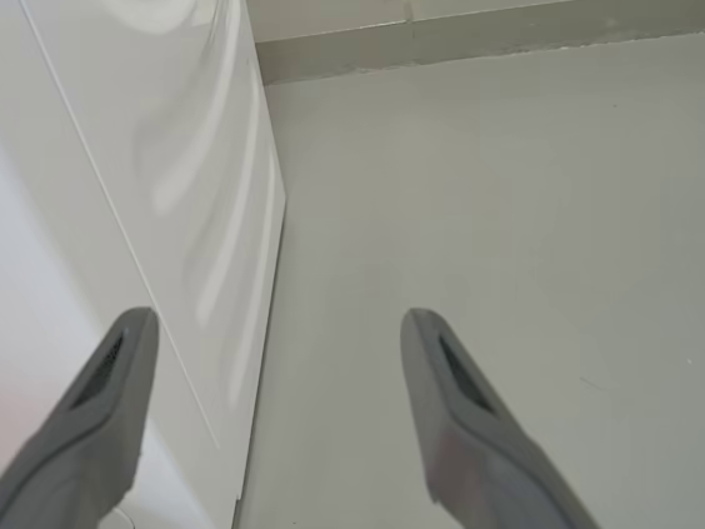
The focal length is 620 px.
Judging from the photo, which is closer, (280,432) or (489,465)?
(489,465)

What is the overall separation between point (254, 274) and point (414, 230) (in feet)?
0.78

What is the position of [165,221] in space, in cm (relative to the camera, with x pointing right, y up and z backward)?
(-11.1, 2.5, -35.3)

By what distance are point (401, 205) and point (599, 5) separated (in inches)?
19.34

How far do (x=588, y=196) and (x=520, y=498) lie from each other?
734 mm

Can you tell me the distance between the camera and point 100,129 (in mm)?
275

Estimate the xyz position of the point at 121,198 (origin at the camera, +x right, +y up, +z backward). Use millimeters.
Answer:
(-114, 32, -293)

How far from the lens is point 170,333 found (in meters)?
0.34

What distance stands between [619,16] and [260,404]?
2.713ft

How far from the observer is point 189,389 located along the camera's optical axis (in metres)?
0.38

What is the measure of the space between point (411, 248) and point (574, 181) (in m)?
0.22

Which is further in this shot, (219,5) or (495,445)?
(219,5)

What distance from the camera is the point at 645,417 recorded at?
53.0cm

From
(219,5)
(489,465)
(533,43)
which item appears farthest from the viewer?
(533,43)

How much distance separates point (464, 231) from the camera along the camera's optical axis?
72.9 centimetres

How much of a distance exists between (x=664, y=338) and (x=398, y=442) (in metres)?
0.26

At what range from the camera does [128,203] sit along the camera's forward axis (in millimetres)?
299

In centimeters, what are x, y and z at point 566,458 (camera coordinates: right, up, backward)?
(16.6, -15.3, -50.6)

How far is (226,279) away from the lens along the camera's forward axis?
1.582ft

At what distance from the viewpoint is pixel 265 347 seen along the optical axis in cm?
61.9

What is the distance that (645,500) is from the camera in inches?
18.72

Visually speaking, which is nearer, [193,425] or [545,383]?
[193,425]

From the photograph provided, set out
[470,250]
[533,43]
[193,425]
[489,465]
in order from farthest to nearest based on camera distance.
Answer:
[533,43] > [470,250] > [193,425] > [489,465]
